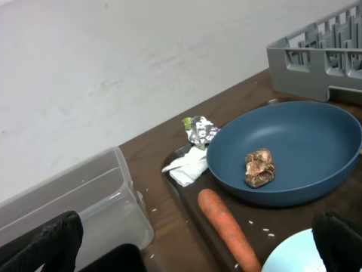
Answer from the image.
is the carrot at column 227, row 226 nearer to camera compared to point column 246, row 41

Yes.

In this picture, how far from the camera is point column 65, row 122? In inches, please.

Around 22.2 inches.

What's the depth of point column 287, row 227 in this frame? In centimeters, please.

Around 26.1 centimeters.

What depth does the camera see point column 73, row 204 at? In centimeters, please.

Around 37.9 centimeters.

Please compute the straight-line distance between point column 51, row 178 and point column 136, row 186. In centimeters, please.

Around 13.7 centimeters.

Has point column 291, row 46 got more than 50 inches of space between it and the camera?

No.

